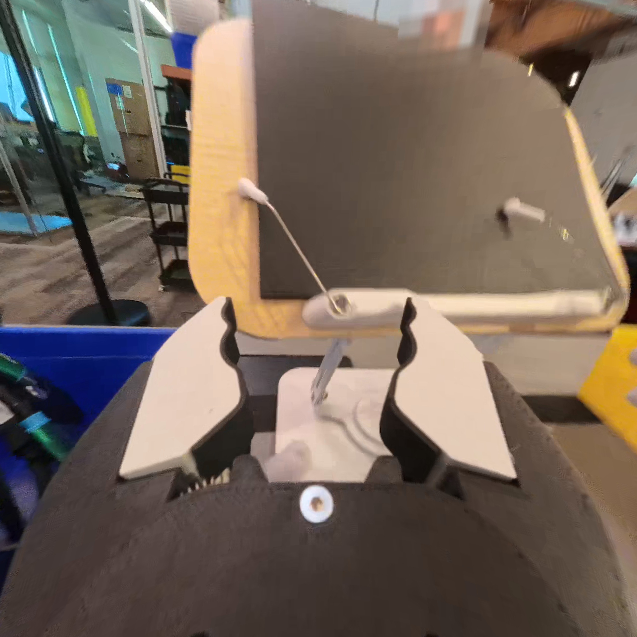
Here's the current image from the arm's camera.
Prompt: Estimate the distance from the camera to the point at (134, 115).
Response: 4.20 meters

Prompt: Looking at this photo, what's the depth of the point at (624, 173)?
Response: 4.74 meters

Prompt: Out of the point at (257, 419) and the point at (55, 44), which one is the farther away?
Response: the point at (55, 44)

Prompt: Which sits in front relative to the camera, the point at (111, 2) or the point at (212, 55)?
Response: the point at (212, 55)

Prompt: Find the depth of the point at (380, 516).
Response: 0.05 meters

